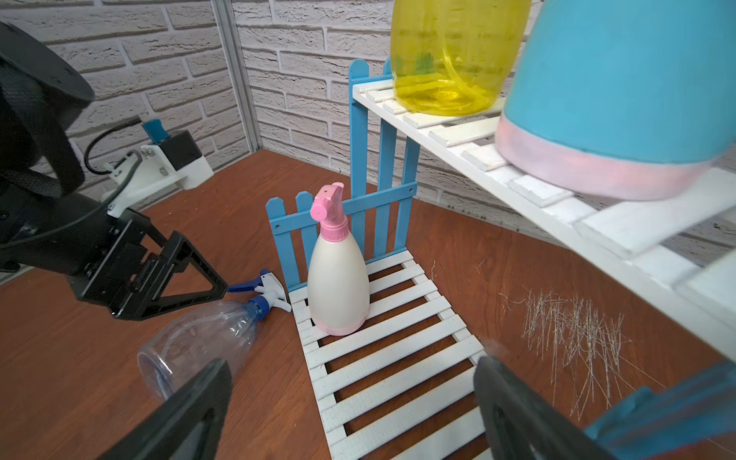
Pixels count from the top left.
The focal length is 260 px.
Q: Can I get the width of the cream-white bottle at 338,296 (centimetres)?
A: roughly 6.3 centimetres
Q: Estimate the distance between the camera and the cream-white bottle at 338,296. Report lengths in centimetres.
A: roughly 31.7 centimetres
